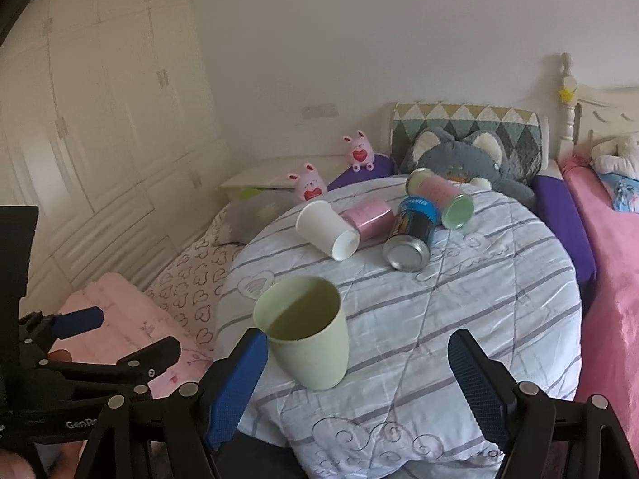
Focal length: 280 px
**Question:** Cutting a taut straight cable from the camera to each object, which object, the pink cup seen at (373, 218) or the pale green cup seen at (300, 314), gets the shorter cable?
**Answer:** the pale green cup

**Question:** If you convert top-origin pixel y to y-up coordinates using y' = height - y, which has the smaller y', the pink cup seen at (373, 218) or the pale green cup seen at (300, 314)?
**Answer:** the pale green cup

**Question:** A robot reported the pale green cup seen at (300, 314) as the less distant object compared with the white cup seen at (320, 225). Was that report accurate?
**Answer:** yes

